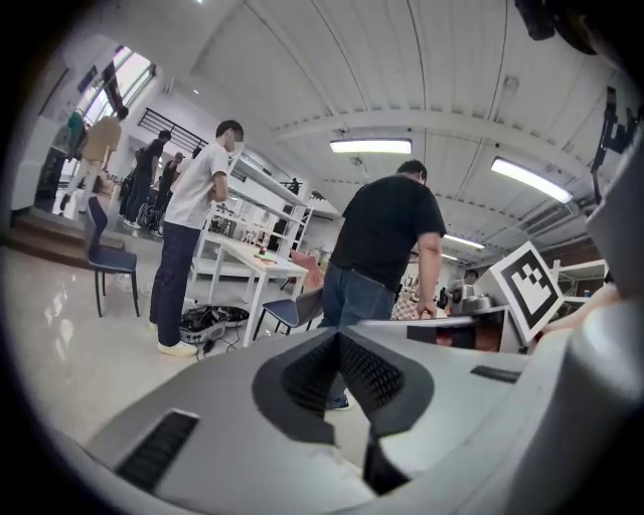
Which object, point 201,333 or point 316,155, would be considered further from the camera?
point 316,155

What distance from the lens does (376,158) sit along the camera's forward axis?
2.414 metres

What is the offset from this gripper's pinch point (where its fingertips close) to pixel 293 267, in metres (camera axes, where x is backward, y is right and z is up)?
(-1.343, -0.375, -0.085)

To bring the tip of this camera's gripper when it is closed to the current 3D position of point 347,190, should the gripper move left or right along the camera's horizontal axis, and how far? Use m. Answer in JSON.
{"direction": "right", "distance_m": 0.459}

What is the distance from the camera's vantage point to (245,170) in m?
2.097

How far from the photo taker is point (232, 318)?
1.188 metres

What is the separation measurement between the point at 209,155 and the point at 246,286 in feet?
6.903

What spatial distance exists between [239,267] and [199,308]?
1.573m

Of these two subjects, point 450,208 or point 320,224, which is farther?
point 320,224

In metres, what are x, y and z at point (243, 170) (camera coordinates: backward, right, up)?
(-2.126, -1.453, 1.364)

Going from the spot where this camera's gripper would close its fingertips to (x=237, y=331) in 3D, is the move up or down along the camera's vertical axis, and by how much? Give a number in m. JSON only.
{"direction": "down", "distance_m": 0.681}

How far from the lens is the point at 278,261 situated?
1.441 meters

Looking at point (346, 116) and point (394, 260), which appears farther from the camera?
point (346, 116)

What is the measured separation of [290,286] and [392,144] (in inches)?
122.76

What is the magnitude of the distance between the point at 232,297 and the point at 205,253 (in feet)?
4.151

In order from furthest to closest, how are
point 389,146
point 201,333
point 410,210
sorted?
point 389,146 → point 201,333 → point 410,210

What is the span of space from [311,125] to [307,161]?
1291 millimetres

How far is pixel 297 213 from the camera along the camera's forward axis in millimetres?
3568

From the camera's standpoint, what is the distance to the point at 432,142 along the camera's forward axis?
1.588 metres

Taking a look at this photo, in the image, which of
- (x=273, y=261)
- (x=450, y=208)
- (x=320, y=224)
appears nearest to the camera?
(x=273, y=261)

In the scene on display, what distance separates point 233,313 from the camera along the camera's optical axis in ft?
4.216

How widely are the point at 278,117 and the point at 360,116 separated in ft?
4.767

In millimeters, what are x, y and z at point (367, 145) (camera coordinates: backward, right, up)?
(-1759, 490, 1442)

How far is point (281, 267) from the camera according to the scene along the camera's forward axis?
1.254m

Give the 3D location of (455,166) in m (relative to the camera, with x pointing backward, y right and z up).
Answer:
(-1.769, 1.921, 1.341)

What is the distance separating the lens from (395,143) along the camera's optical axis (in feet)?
5.041

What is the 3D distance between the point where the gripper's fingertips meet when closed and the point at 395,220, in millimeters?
706
